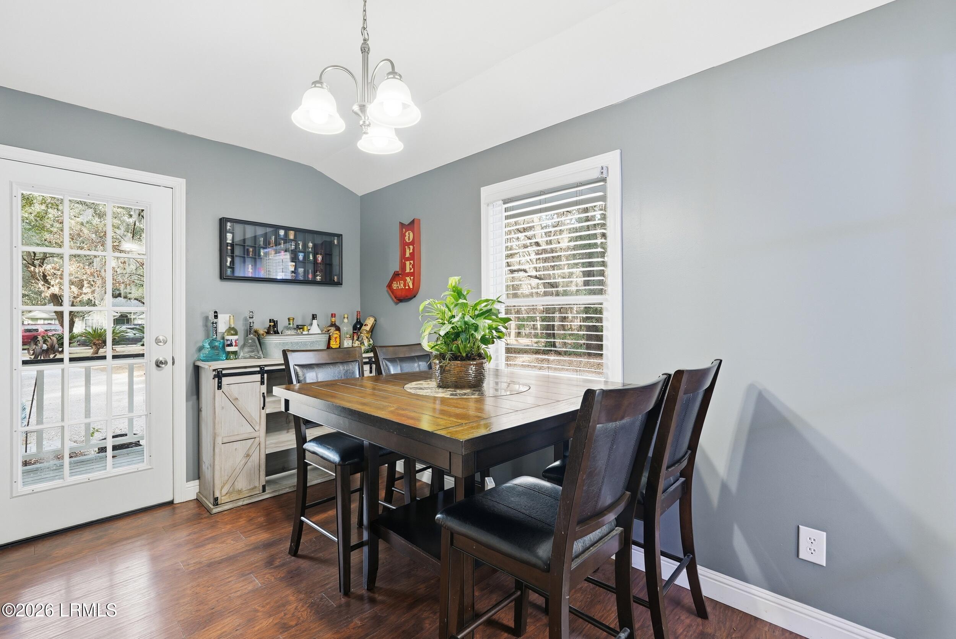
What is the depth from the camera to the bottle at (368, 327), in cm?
358.0
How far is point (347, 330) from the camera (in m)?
3.50
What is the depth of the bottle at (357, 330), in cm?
367.0
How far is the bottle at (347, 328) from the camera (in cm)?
354.0
